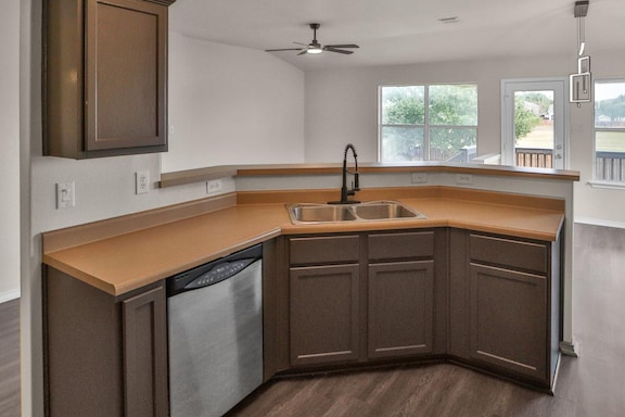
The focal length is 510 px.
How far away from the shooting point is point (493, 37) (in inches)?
257

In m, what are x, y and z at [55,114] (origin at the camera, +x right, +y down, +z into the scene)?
(-1.01, -0.37, 1.98)

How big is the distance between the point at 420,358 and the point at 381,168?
1.20m

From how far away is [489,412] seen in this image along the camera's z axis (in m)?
2.35

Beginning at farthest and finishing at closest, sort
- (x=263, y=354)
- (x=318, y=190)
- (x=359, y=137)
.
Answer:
(x=359, y=137) > (x=318, y=190) > (x=263, y=354)

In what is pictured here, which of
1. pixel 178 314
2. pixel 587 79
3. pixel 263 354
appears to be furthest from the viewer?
pixel 587 79

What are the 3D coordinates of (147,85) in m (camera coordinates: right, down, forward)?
(-0.70, -0.52, 2.11)

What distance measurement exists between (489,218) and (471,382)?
85 cm

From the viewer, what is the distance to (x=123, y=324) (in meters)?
1.72

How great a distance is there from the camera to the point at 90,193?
7.25ft

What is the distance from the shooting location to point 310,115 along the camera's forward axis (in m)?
9.23

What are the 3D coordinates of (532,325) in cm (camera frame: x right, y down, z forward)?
(107, 57, 249)

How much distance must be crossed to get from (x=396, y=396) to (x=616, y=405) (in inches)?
40.4

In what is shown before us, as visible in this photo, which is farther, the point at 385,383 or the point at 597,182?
the point at 597,182

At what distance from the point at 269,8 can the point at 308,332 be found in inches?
144

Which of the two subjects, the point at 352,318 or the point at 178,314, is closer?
the point at 178,314

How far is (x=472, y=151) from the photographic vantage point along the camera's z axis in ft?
26.2

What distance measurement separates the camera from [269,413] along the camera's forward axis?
2.34 meters

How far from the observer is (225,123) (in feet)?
23.8

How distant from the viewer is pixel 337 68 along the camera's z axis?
8.94 m

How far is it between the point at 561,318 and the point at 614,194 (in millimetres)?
4809

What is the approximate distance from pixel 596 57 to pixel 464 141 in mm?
2123

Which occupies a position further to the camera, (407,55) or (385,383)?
(407,55)
